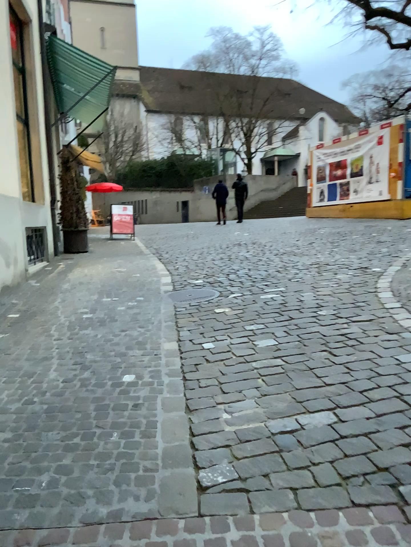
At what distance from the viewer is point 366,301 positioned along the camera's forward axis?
15.5ft

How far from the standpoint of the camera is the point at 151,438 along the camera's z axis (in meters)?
2.35

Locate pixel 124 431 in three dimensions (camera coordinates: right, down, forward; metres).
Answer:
(-0.43, 0.87, 2.41)

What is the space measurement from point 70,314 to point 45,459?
2627mm

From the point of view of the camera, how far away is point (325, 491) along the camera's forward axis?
1.90 m

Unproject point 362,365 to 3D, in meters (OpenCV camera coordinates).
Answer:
(1.09, 0.68, 3.15)

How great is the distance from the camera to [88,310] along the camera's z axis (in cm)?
482

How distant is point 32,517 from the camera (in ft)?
5.90

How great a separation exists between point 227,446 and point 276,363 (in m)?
1.12

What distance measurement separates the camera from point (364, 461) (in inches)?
82.4

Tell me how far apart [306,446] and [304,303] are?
270cm

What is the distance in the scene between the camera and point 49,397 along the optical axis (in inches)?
112

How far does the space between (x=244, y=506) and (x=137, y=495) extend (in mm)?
449

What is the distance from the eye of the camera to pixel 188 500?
1877 mm

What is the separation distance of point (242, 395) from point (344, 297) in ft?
8.37

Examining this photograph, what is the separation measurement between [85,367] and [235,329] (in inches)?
55.5

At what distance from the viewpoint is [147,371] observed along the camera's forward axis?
10.5 ft

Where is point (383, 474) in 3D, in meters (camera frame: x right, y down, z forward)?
(0.79, 0.92, 2.01)
